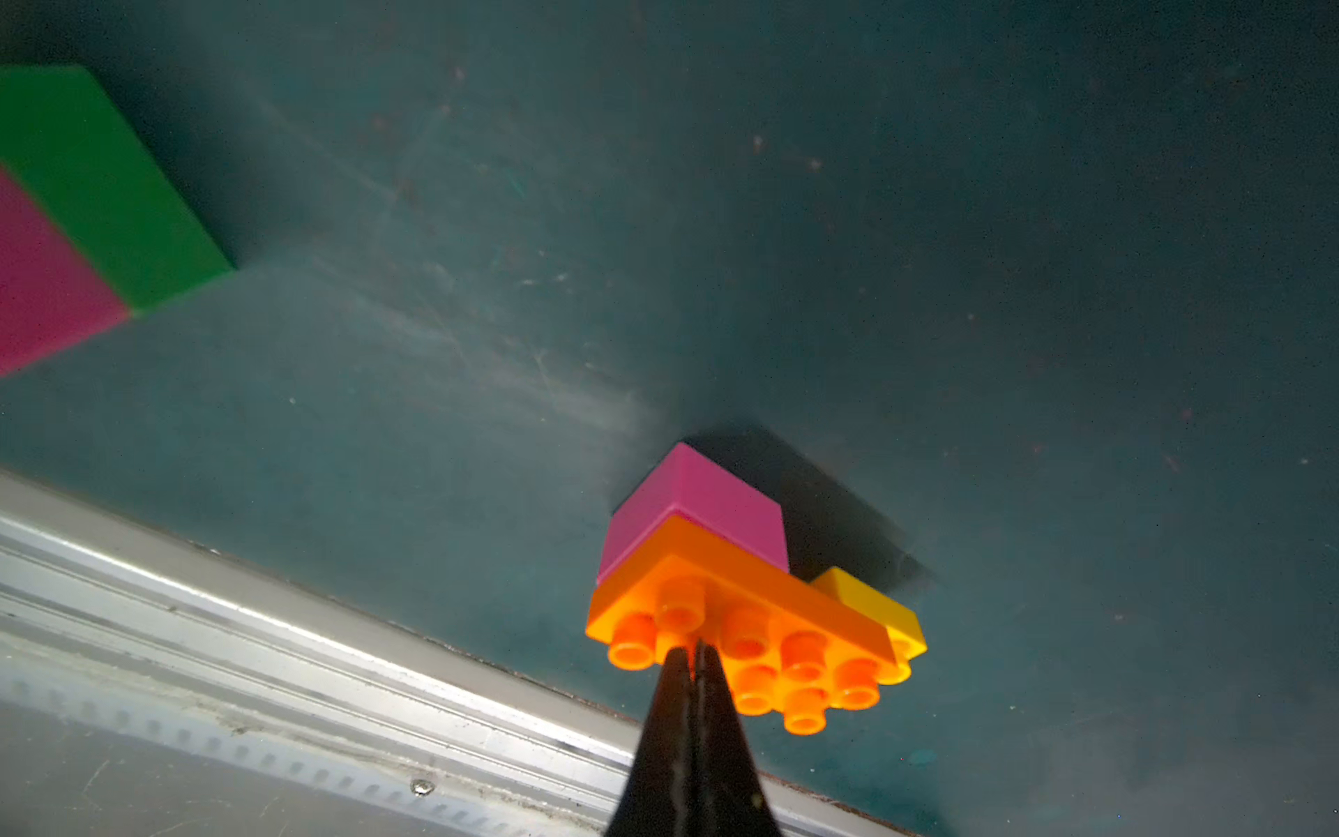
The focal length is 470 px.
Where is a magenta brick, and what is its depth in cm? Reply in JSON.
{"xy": [690, 489], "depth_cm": 9.7}
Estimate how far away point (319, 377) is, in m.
0.10
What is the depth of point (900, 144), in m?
0.07
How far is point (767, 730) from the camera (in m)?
0.18
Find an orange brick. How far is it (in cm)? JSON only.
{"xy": [811, 658], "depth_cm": 9.1}
